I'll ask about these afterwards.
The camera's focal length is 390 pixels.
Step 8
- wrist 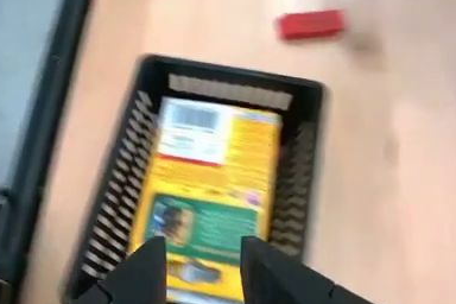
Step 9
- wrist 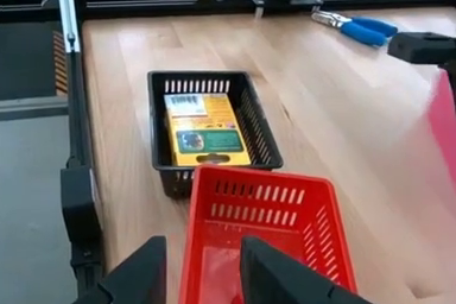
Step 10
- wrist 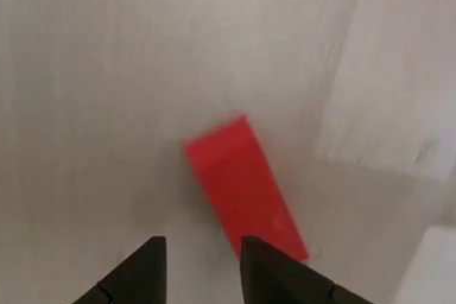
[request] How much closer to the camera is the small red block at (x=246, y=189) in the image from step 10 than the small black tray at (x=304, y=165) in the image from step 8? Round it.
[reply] 11 cm.
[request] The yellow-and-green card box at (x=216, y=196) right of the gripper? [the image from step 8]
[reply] Yes.
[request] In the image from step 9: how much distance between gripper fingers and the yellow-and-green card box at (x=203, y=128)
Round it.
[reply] 29 cm.
